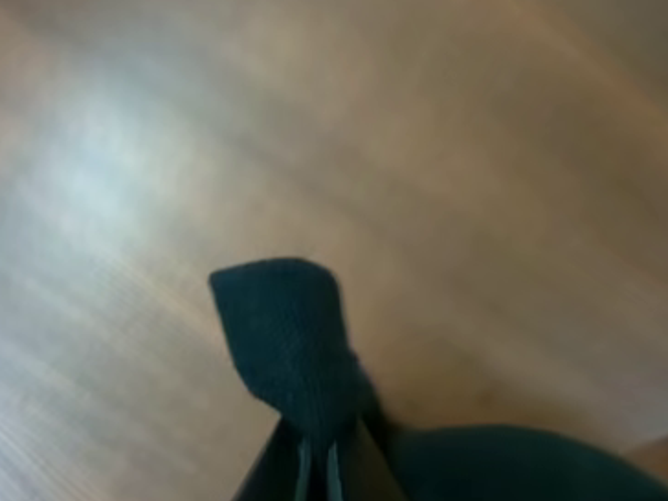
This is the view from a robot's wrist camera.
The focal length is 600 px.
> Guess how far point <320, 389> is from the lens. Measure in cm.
9.0
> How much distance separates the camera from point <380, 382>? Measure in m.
0.433
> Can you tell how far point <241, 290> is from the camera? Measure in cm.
9.7
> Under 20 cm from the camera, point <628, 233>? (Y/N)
N
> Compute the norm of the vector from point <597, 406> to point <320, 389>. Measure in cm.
42.7
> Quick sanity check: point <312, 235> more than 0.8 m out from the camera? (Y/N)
N
